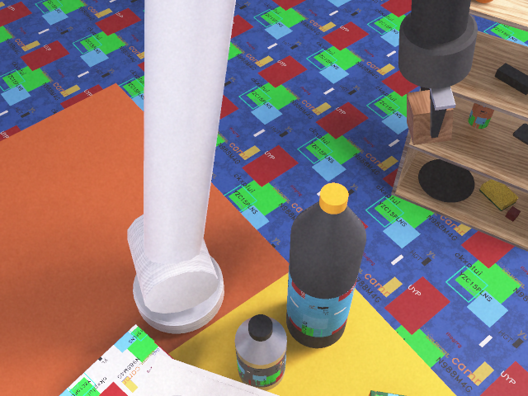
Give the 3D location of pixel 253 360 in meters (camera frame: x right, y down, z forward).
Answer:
(-0.013, 0.201, 0.744)

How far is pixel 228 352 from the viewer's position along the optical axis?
856mm

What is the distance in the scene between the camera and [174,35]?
505 millimetres

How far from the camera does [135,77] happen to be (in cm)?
250.7

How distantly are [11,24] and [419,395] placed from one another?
2.570 metres

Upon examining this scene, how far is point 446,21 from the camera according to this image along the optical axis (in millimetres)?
614

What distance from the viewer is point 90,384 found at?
766 mm

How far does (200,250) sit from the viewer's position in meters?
0.802

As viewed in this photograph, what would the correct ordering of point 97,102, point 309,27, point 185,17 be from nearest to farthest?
point 185,17 < point 97,102 < point 309,27

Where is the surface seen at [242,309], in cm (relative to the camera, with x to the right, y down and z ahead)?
(-3.1, 16.7, 89.5)

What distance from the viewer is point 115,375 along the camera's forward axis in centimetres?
77.2

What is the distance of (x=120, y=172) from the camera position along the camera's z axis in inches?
41.53

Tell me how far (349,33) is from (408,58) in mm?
2097

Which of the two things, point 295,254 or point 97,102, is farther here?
point 97,102

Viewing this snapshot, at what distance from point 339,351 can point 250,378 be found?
14.2 centimetres

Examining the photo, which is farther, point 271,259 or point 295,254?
point 271,259

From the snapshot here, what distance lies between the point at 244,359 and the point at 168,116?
0.335 m
